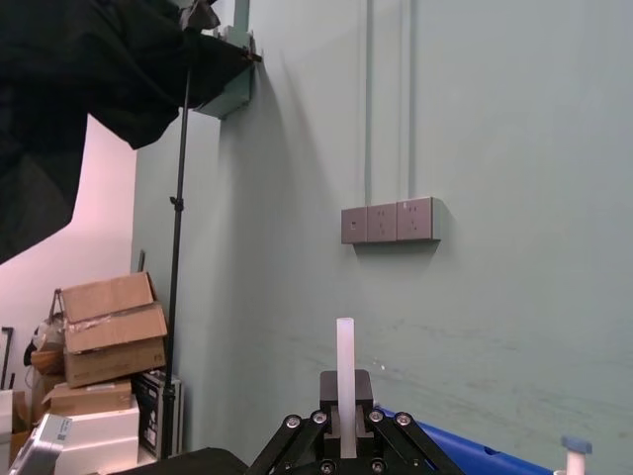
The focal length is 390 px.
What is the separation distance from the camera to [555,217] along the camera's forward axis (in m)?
0.639

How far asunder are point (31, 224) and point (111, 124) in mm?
364

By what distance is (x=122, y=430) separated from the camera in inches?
61.05

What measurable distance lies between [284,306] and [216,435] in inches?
27.31

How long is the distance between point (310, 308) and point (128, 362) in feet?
3.534

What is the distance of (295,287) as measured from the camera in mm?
1166

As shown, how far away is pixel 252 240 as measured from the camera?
1.365 meters

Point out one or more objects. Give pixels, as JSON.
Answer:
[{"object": "stirring rod", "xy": [344, 360]}]

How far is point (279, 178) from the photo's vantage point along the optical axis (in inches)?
49.52

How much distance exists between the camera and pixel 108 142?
242.4cm

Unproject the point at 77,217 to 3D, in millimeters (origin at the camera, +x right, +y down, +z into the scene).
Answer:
(-1454, -159, 2313)

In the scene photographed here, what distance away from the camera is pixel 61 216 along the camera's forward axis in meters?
1.145

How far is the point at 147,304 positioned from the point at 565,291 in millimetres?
1657

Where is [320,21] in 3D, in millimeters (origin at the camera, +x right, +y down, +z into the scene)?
(1, -653, 1135)

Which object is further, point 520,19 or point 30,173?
point 30,173

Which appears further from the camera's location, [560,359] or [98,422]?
[98,422]

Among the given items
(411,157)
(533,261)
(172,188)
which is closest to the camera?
(533,261)

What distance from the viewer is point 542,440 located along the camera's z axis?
63.8 cm
